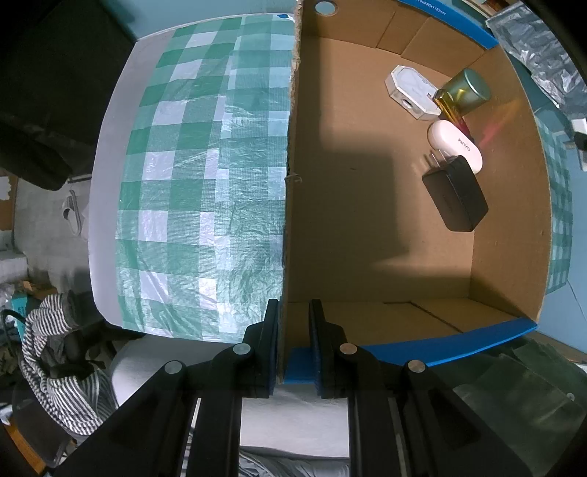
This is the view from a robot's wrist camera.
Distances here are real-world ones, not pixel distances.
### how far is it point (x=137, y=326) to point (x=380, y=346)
232 millimeters

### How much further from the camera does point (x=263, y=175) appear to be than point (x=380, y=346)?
76 millimeters

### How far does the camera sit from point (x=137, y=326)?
190 millimeters

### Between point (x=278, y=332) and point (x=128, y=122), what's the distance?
262 millimeters

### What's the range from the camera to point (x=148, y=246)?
185 millimeters

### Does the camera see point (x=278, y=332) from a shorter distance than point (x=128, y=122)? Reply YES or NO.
YES

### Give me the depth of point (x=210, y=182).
183 millimeters

